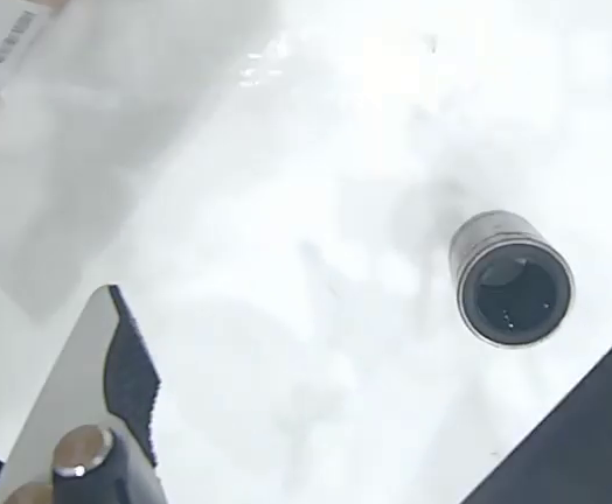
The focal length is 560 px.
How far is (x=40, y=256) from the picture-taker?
1.148ft

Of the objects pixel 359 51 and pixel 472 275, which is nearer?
pixel 472 275

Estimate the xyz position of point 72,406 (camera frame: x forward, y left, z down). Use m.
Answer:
(0.097, 0.038, 0.025)

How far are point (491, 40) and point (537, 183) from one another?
7.8 centimetres

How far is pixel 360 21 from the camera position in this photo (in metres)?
0.280

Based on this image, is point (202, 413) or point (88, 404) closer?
point (88, 404)

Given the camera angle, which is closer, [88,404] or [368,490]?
[88,404]

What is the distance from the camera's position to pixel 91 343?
0.108 m

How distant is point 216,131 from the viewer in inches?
12.20

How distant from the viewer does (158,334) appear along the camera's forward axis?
34.8 centimetres

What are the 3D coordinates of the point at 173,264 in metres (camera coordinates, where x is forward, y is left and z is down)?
(0.334, 0.075, 0.007)

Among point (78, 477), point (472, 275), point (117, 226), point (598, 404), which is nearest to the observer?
point (78, 477)

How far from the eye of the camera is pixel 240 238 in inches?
12.69

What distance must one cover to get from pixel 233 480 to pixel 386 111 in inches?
9.68

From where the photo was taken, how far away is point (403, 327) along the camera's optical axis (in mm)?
315

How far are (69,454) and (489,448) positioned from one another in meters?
0.290

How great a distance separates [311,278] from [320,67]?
0.114m

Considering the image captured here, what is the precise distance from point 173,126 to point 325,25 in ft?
0.319

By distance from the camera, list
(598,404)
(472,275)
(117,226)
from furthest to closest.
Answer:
1. (598,404)
2. (117,226)
3. (472,275)

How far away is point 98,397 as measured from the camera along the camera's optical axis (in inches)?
3.80

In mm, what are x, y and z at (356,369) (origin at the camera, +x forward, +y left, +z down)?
(327, -27, 69)

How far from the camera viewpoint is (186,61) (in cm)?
30.4

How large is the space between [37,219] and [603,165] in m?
0.314
